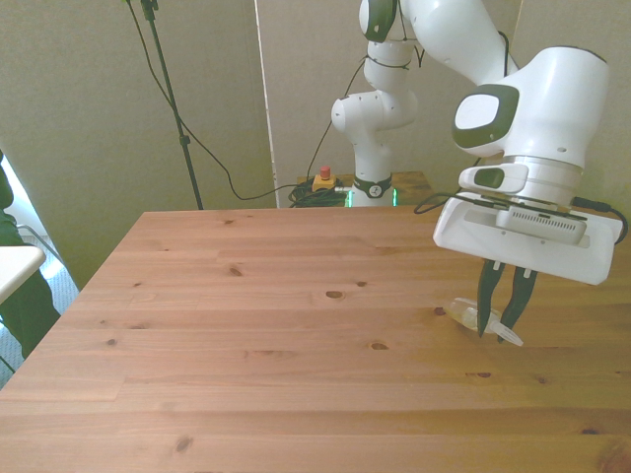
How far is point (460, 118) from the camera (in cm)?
51.4
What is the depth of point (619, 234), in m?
0.45
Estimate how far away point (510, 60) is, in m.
0.60
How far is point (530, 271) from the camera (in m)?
0.47
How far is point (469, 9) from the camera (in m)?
0.58
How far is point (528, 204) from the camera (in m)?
0.44
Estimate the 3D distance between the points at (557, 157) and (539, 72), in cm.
10.2
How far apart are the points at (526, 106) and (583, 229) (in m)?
0.15
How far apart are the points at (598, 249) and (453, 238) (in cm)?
15.8
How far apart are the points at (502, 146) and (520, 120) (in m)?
0.04
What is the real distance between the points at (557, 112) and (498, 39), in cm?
25.5
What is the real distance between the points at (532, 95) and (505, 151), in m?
0.07
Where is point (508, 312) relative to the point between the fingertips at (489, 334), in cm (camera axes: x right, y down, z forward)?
1.5, -3.1, -1.8
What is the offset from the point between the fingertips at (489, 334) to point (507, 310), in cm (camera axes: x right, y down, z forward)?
1.4, -3.4, -1.8
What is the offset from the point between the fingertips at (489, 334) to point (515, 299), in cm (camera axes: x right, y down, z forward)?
2.2, -4.9, -2.2
